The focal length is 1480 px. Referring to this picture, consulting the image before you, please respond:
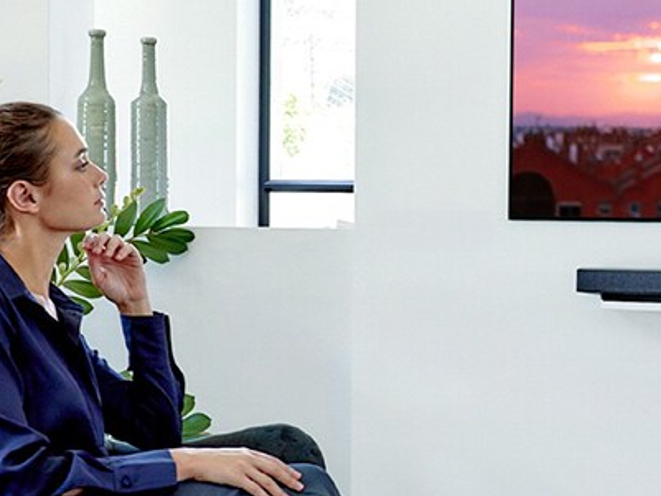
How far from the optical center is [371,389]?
3965 millimetres

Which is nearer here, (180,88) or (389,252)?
(389,252)

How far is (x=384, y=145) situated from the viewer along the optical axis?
394 cm

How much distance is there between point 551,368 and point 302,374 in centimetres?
68

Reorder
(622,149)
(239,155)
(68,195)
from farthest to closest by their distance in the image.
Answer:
(239,155) → (622,149) → (68,195)

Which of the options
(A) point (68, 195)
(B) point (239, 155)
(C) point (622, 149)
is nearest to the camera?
(A) point (68, 195)

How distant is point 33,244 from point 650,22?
210 cm

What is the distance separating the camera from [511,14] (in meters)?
3.86

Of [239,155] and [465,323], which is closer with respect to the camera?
[465,323]

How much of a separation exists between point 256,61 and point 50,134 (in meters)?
3.51

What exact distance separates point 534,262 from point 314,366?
2.19 ft

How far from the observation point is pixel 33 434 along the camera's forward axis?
6.65 ft

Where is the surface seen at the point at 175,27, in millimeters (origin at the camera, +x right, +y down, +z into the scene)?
(-576, -823, 5549)

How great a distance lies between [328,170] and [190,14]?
0.79 metres

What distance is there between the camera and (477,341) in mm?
3919

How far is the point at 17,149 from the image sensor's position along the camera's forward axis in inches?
87.8

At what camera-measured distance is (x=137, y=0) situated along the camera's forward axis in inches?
221

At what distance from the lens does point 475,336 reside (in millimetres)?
3919

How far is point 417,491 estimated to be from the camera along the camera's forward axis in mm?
3968

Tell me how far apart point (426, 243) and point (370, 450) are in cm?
58

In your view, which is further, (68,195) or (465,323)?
(465,323)

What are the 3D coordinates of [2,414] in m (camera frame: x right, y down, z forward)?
(-0.44, 0.22, 2.02)

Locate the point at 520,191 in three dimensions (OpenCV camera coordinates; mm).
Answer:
(499, -147, 3878)
